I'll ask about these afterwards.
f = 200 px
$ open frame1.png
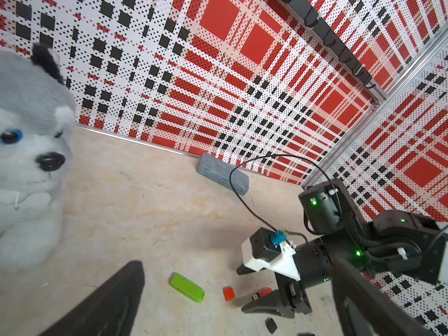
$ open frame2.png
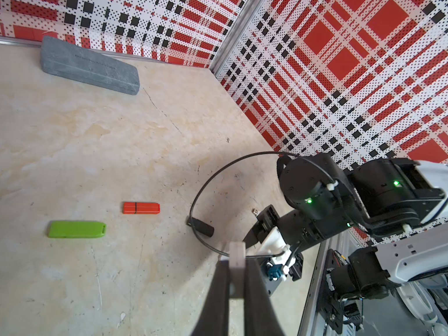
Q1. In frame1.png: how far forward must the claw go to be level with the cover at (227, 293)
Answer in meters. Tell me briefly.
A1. Along the tool axis, the cover at (227, 293) sits beyond the tool tip by 0.146 metres.

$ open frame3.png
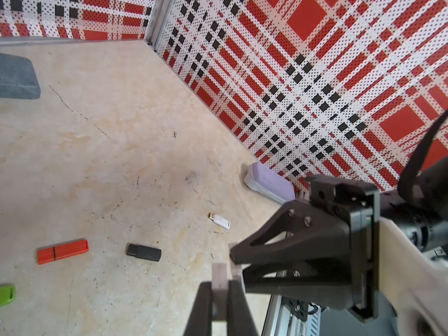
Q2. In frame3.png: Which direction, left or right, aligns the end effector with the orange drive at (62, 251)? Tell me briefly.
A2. Relative to the gripper, the orange drive at (62, 251) is on the left.

